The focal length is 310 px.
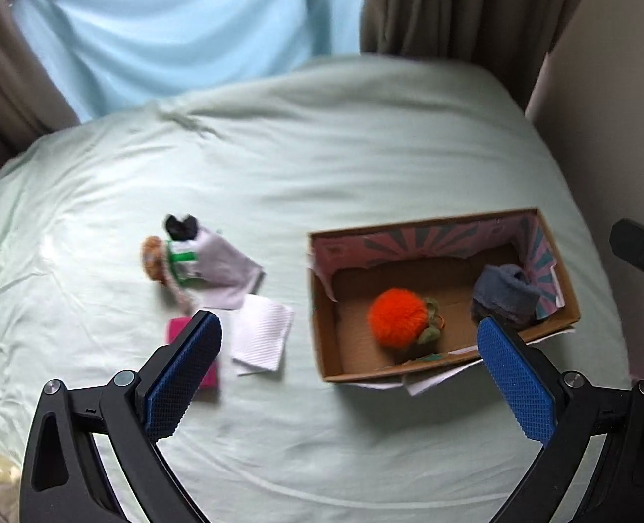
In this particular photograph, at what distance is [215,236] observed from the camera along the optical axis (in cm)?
47.1

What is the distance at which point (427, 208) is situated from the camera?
1.600ft

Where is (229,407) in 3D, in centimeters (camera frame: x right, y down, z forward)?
(-13.5, 21.0, 38.6)

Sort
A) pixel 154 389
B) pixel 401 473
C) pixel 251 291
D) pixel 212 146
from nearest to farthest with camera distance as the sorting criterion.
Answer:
pixel 154 389 < pixel 401 473 < pixel 251 291 < pixel 212 146

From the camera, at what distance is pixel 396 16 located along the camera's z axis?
0.536 meters

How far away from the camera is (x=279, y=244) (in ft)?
1.619

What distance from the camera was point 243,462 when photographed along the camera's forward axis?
0.348 meters

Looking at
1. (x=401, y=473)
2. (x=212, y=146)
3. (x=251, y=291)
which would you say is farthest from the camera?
(x=212, y=146)

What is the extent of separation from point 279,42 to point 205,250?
76.4 cm

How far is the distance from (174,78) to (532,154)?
113.5cm

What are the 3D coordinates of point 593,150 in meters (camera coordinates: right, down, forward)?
(0.652, -0.252, 0.481)

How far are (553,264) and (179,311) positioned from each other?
56.9cm

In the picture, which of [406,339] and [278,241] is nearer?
[406,339]

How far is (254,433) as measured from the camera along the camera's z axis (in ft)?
1.207

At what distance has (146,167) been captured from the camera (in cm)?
61.0

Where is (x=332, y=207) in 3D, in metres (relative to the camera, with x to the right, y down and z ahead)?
(0.017, -0.091, 0.510)

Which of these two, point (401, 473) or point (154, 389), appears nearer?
point (154, 389)

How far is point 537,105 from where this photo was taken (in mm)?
646

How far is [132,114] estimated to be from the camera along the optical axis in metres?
0.714

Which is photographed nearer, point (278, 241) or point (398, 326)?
point (398, 326)

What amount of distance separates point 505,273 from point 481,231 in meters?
0.067

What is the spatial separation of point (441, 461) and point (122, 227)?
69.8 cm

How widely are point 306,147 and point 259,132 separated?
0.121 m
